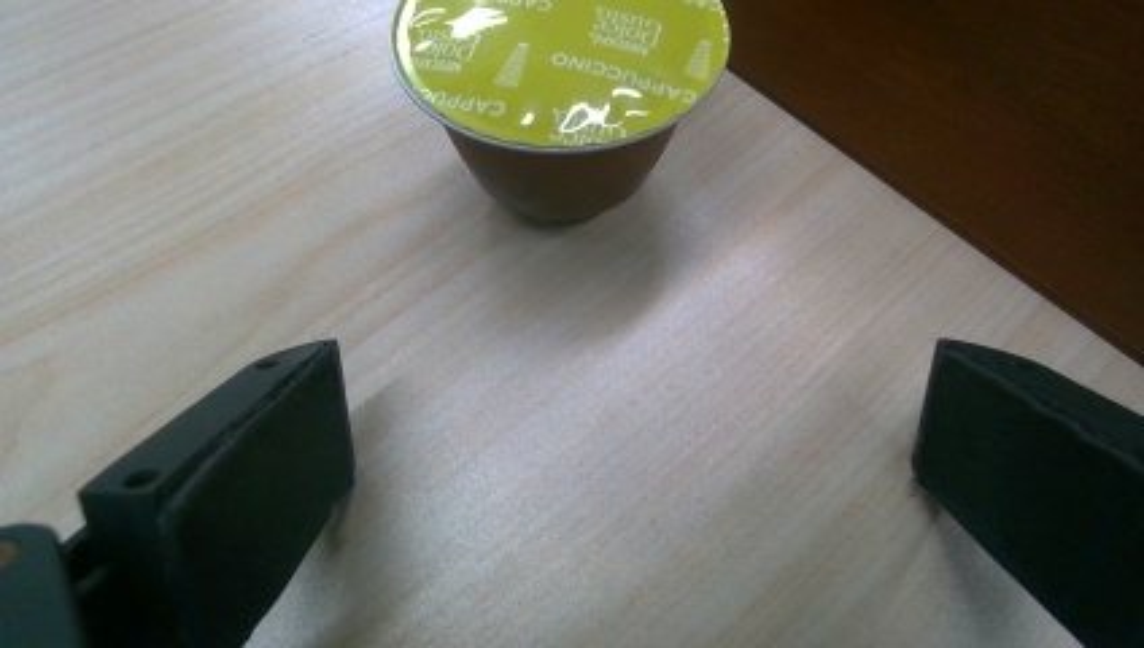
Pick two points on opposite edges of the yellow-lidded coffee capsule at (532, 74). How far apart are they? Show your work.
Physical span: about 4.8 cm
Endpoints: (400, 74), (719, 74)
Span in the image = 719 - 400 = 319 px
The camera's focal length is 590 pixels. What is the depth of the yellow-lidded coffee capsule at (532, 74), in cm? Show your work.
Distance = focal length * physical span / span in the image = 590 * 4.8 / 319 = 8.9 cm
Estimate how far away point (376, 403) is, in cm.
10.4
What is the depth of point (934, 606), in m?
0.090
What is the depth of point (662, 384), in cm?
10.6
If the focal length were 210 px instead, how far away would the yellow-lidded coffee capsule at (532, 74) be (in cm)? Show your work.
Distance = focal length * physical span / span in the image = 210 * 4.8 / 319 = 3.2 cm
